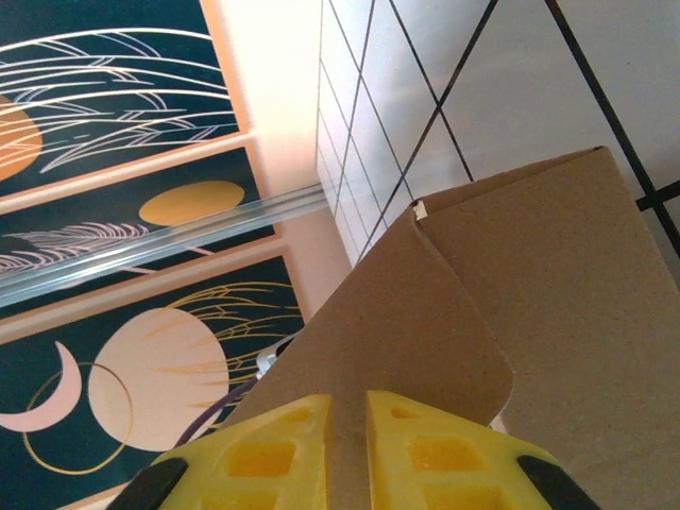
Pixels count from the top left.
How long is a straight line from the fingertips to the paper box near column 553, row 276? ~6.2 centimetres
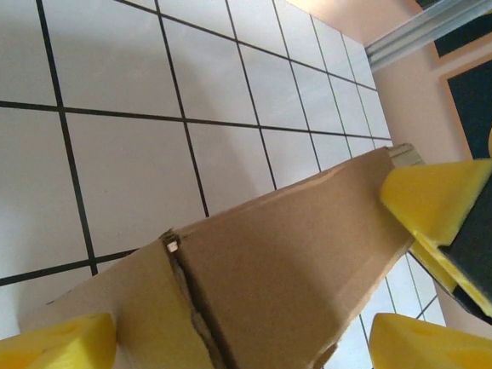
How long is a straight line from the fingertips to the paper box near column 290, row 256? ~2.6 centimetres
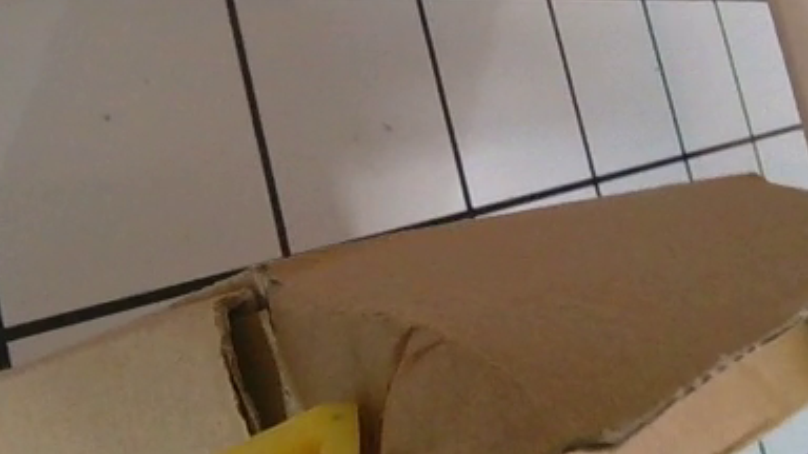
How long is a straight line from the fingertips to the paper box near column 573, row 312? ~2.8 centimetres
